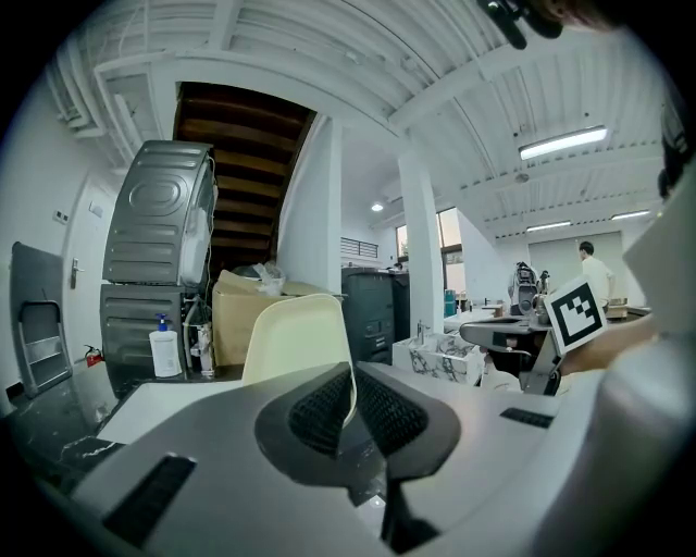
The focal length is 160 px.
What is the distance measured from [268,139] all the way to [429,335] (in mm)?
2283

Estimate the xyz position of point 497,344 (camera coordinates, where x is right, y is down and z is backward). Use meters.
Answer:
(0.198, 0.087, -0.168)

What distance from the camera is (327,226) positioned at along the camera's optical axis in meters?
1.038

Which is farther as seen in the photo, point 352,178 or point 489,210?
point 352,178

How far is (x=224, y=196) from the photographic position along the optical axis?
5.062 ft

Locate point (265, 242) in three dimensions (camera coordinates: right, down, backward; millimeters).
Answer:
(-1239, -558, -2245)

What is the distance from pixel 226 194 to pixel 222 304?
1.789 metres

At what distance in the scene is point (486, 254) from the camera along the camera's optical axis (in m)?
4.506

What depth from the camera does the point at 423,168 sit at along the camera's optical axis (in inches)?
57.55

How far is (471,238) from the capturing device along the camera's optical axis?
4.822 m

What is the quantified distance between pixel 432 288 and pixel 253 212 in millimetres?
2147

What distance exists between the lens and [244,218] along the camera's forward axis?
1877mm

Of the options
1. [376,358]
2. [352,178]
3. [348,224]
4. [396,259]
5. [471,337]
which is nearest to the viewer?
[471,337]

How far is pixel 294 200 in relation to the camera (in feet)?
6.077

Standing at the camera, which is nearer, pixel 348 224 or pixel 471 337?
pixel 471 337

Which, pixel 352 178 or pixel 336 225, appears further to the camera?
pixel 352 178

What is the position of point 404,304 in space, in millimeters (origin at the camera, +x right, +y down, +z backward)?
(559, 252, -1638)

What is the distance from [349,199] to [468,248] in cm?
445.1

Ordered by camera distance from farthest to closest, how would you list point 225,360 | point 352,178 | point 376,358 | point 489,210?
1. point 352,178
2. point 489,210
3. point 376,358
4. point 225,360

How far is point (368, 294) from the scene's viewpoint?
1.307 metres

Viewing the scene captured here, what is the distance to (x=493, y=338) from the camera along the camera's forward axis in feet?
0.575

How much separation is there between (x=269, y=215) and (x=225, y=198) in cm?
58.1

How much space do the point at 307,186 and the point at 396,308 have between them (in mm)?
1531
